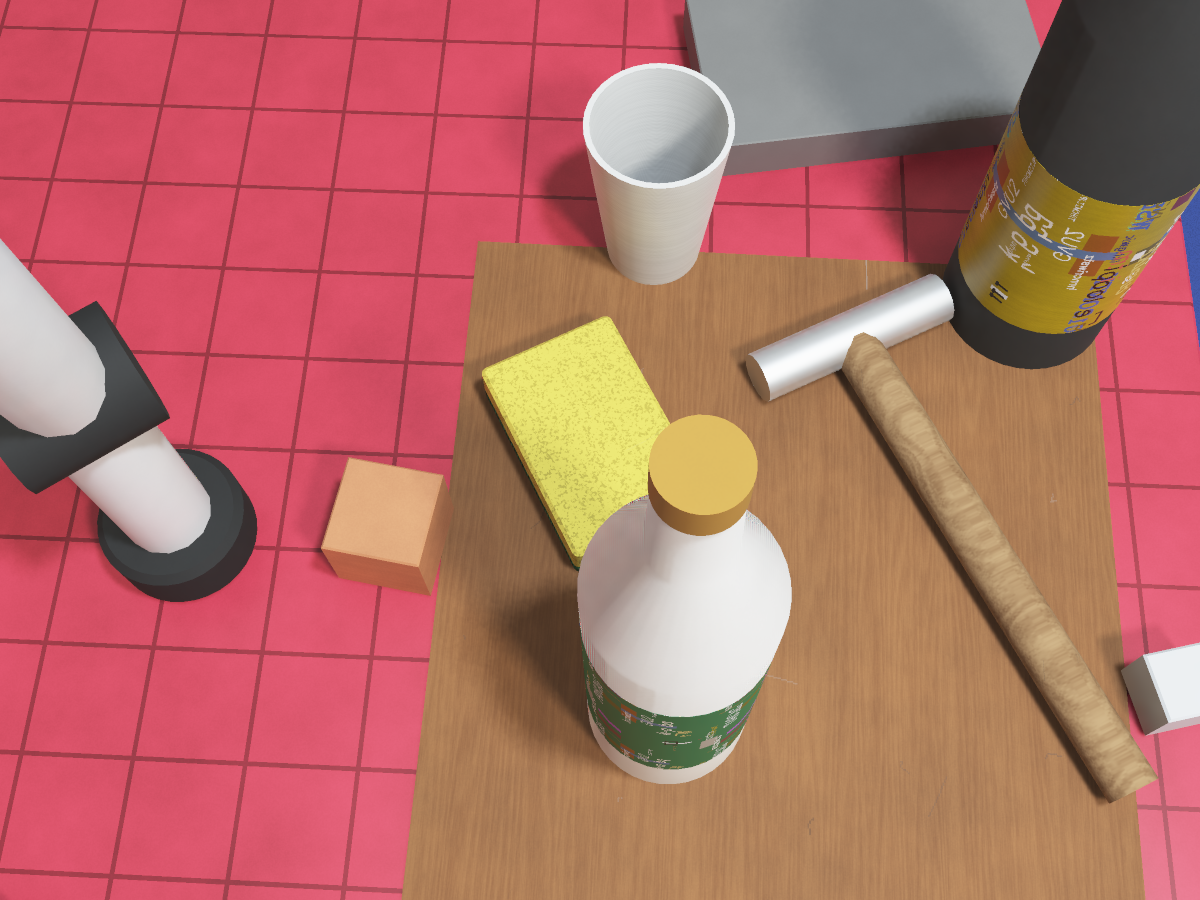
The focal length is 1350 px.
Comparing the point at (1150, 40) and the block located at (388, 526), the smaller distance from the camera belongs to the point at (1150, 40).
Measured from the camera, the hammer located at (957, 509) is 65.9 cm away.
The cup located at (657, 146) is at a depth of 71.2 cm.
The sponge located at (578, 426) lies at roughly 67.7 cm from the camera.
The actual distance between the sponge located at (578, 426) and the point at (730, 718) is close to 20.1 cm.
